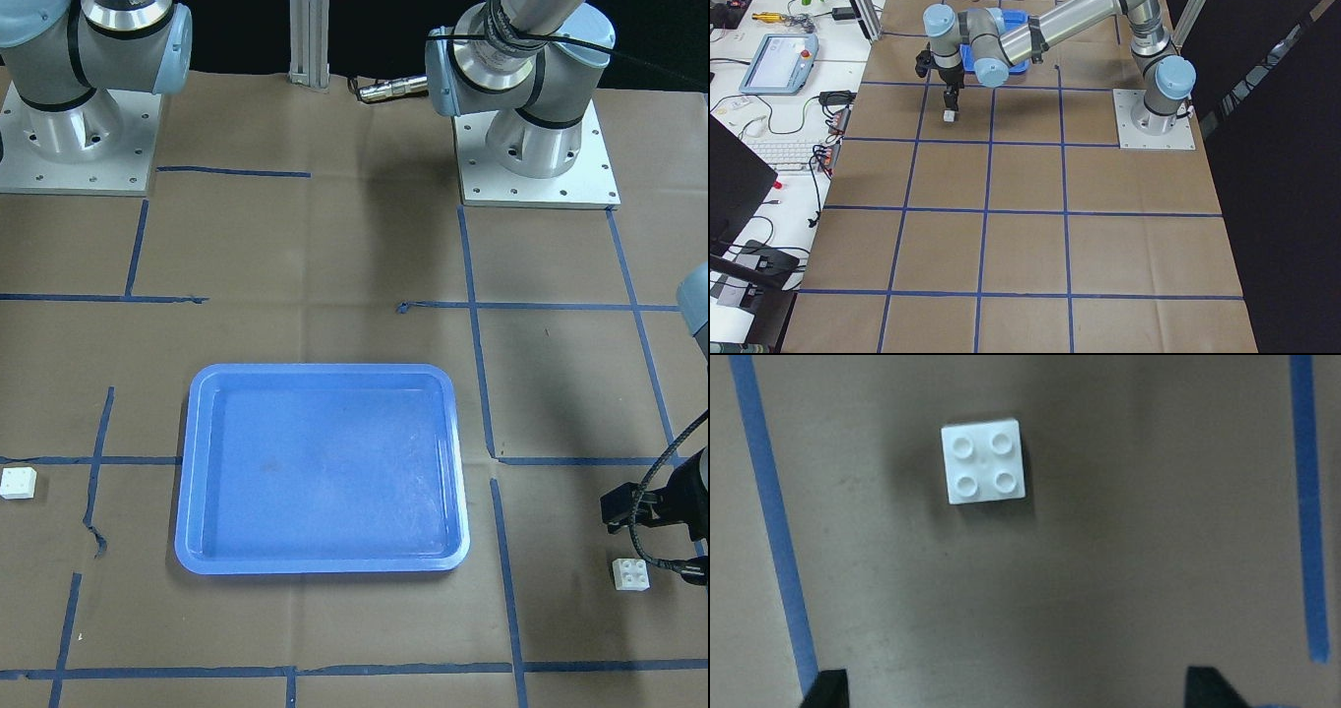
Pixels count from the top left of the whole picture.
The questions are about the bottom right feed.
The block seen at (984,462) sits 225mm from the camera.
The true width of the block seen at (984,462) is 31mm.
